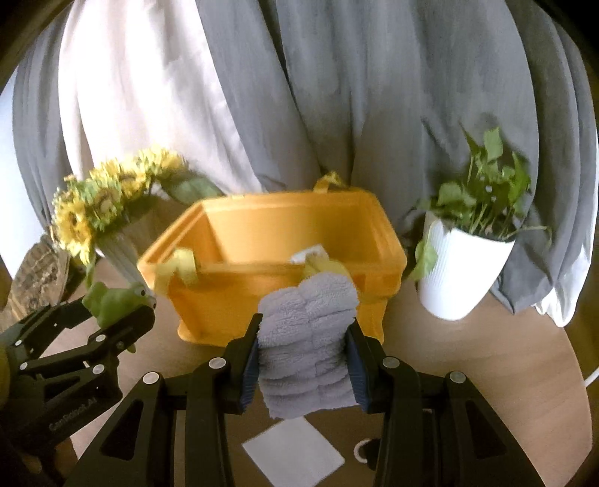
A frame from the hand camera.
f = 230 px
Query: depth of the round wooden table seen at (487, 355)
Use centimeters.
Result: 22.8
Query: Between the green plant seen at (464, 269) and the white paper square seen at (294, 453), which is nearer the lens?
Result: white paper square
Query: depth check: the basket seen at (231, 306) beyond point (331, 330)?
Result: Yes
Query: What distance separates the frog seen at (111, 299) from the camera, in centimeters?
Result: 10.6
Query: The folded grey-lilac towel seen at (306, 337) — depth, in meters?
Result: 0.091
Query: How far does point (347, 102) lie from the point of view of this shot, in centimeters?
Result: 29.4
